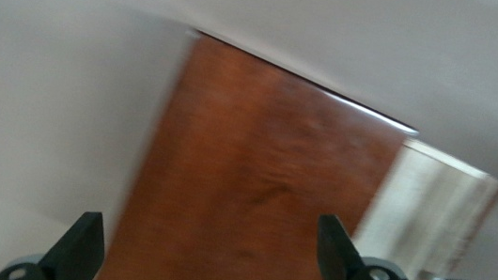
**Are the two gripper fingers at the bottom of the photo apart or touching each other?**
The two gripper fingers are apart.

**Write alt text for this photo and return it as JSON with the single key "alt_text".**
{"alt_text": "Blurry, tilted view of a reddish-brown wood-like panel and a pale panel next to it, with black gripper fingers at the bottom."}

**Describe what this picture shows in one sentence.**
A blurry, tilted view shows a reddish-brown wood-like panel with a pale panel beside it against a grey background, with two black gripper fingers at the bottom edge.

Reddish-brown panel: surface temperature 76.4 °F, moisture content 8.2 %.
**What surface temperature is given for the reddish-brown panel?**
The surface temperature given for the reddish-brown panel is 76.4 °F.

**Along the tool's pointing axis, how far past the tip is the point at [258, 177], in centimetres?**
23.1 cm

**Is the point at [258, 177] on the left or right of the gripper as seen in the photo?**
Right

